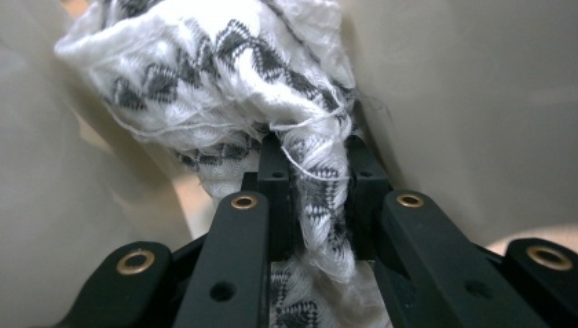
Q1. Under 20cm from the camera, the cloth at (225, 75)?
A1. Yes.

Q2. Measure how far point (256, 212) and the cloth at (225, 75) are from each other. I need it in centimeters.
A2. 4.5cm.

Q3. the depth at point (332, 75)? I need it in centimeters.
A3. 9.5cm.

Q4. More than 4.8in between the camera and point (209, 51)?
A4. No.

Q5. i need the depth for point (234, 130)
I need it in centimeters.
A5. 10.3cm.

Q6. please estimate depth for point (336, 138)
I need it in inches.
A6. 3.4in.

